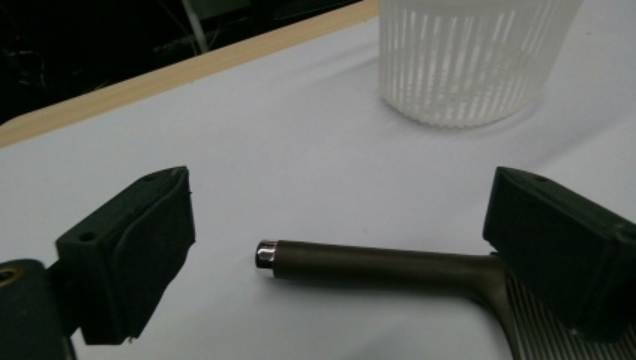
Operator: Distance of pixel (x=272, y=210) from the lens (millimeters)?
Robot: around 200 mm
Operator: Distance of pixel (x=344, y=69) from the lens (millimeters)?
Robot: around 300 mm
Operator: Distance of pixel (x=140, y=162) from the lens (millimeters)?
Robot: around 244 mm
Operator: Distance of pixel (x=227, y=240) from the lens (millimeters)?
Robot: around 188 mm
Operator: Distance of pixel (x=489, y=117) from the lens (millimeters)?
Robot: around 222 mm
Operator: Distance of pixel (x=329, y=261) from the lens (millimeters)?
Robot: around 155 mm
